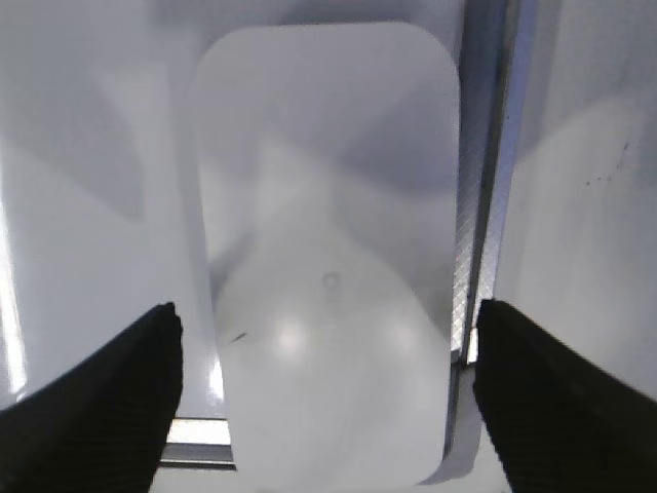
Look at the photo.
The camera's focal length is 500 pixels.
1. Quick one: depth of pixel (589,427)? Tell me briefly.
7.1 centimeters or so.
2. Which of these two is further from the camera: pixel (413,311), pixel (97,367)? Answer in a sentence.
I think pixel (413,311).
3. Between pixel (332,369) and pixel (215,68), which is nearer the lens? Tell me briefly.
Pixel (215,68).
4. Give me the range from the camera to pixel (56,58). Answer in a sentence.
I'd say 15.3 centimeters.
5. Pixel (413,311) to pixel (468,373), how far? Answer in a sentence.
I'd say 4.8 centimeters.
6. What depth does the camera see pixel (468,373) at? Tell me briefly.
Close to 17.7 centimeters.
